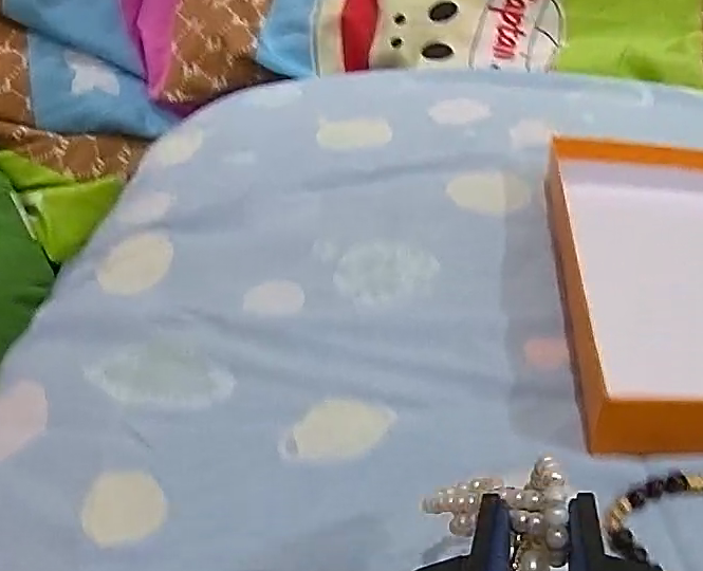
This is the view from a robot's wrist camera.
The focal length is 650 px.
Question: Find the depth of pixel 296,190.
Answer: 0.37 meters

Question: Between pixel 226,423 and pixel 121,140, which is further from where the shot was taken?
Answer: Pixel 121,140

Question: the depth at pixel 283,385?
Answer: 0.26 meters

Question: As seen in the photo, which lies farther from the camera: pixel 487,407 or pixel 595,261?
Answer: Pixel 595,261

